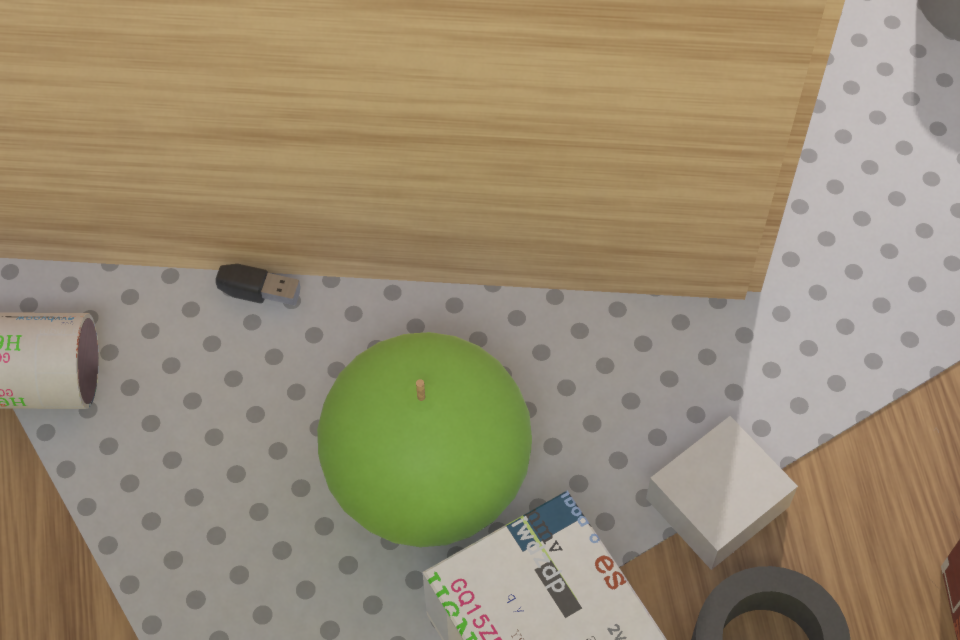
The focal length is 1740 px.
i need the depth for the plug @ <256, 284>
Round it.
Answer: 0.62 meters.
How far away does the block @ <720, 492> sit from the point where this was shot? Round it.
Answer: 0.57 meters.
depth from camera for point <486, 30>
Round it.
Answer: 0.49 meters.
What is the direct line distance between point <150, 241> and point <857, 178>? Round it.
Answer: 0.26 meters.
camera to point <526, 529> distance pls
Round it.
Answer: 0.54 meters.
